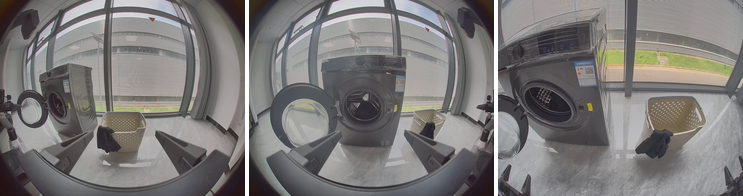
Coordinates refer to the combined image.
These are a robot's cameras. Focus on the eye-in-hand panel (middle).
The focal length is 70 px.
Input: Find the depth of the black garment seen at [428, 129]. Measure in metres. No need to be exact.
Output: around 0.42 metres
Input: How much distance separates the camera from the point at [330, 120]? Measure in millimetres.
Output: around 411 millimetres
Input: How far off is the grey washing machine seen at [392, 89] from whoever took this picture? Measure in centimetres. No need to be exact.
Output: around 42 centimetres
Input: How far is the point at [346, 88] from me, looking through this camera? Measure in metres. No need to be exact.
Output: around 0.43 metres
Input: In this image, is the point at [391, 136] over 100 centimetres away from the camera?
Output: no
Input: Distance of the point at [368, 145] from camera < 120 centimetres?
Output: yes
